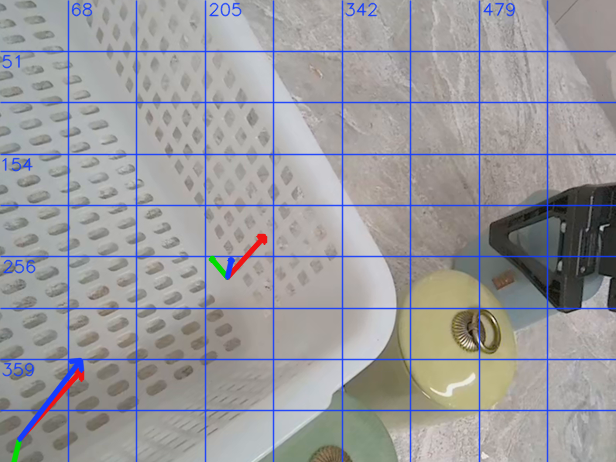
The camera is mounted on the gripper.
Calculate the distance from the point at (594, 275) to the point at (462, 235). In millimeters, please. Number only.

146

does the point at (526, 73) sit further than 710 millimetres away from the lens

no

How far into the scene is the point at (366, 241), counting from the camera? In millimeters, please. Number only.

255

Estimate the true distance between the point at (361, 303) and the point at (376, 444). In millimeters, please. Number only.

62

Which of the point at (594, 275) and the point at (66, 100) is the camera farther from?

point at (66, 100)

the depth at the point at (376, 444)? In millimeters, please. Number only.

228

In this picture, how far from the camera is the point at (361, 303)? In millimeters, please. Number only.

247

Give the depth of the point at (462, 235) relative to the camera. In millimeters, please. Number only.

417

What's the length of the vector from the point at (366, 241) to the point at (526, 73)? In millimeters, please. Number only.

372

